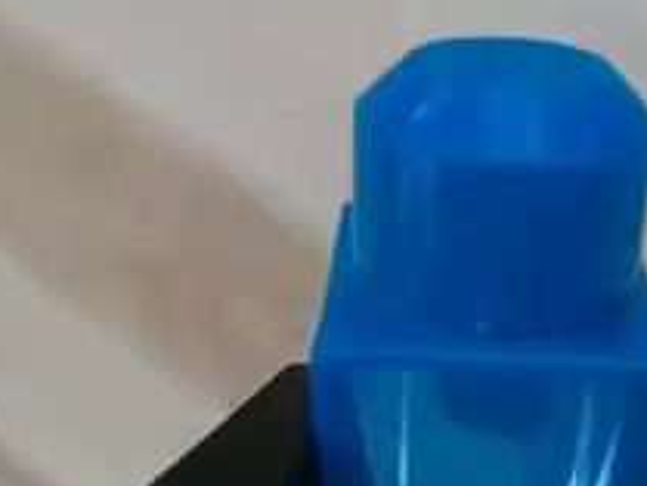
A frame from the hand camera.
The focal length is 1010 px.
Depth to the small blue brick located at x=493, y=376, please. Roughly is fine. Maybe 8 centimeters.
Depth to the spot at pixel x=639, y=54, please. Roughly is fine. Maybe 19 centimeters.
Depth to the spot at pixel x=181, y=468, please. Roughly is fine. Maybe 8 centimeters.
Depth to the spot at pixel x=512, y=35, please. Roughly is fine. Maybe 20 centimeters.
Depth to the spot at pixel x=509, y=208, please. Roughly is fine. Maybe 8 centimeters.
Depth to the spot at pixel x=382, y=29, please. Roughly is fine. Maybe 21 centimeters.
